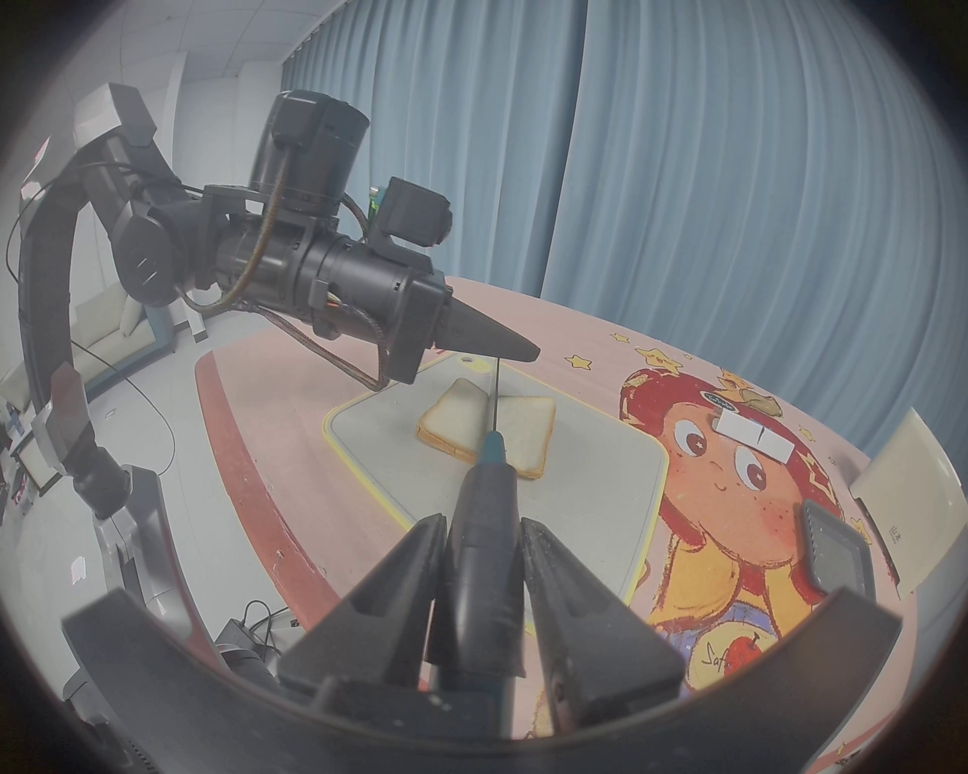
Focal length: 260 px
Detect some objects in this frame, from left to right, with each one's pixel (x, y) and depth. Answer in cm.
1. bread slice: [456, 426], 20.1 cm
2. gray cutting board: [599, 490], 17.5 cm

